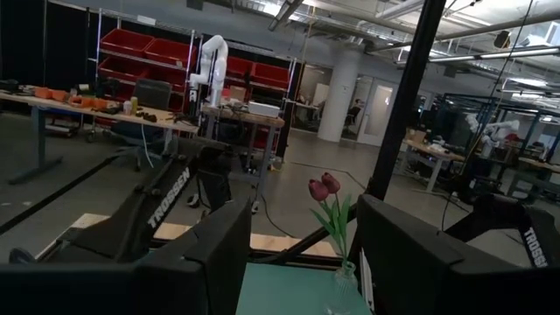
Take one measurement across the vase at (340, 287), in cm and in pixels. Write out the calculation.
Actual span ≈ 6.7 cm
Endpoints: (330, 285), (356, 292)
Span in the image = √((356 − 330)² + (292 − 285)²) = 27 px
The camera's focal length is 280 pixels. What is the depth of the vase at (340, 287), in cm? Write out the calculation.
Distance = focal length × actual span / span in the image = 280 × 6.7 / 27 = 69.5 cm
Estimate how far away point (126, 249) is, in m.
0.28
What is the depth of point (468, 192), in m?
5.08
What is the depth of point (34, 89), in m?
2.60
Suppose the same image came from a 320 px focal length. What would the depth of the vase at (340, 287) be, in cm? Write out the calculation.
Distance = focal length × actual span / span in the image = 320 × 6.7 / 27 = 79.4 cm
